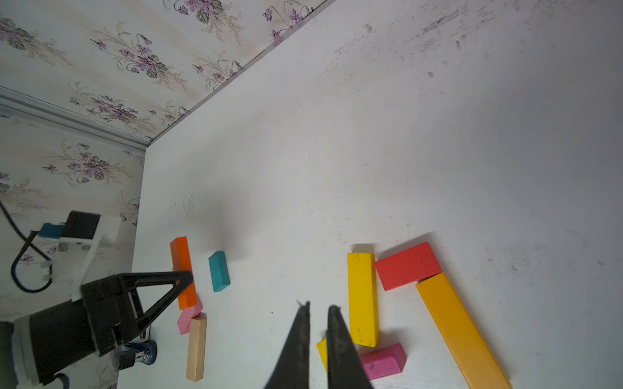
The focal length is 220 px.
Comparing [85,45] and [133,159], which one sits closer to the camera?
[85,45]

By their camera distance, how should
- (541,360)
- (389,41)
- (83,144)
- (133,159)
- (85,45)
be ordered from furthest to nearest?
(133,159) → (83,144) → (85,45) → (389,41) → (541,360)

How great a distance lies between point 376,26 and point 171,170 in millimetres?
561

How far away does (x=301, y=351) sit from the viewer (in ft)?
0.23

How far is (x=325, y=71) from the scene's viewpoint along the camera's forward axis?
36.1 cm

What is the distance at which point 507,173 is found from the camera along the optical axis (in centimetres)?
21.2

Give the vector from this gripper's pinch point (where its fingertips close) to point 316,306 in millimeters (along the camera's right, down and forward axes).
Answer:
(1, 86, 191)

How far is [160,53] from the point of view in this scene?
484 mm

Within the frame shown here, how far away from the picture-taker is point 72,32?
0.44 meters

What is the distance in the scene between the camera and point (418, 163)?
25.6 cm

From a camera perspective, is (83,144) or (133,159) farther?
(133,159)

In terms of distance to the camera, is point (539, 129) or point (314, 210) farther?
point (314, 210)

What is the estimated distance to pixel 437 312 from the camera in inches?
8.09

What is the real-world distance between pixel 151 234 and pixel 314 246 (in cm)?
49.5

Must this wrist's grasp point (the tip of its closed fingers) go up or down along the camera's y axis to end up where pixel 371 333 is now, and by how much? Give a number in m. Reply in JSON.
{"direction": "down", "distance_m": 0.088}

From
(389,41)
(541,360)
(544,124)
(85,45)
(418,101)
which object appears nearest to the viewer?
(541,360)

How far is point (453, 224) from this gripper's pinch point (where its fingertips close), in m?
0.20

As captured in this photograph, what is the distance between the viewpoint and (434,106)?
261 millimetres

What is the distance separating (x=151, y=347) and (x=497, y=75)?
0.71 m

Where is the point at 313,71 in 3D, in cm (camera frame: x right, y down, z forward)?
(0.4, -19.6, 37.5)

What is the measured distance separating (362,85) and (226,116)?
311 mm

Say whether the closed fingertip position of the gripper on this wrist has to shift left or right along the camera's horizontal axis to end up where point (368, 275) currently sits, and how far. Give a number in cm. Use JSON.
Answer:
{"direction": "right", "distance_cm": 5.9}

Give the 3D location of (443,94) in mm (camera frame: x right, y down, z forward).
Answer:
(156, -109, 258)

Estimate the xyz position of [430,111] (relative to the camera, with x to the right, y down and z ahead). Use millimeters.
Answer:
(143, -92, 262)

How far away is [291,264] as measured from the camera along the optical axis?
1.042 ft

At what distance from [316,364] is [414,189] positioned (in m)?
0.23

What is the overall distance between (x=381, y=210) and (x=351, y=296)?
3.94 inches
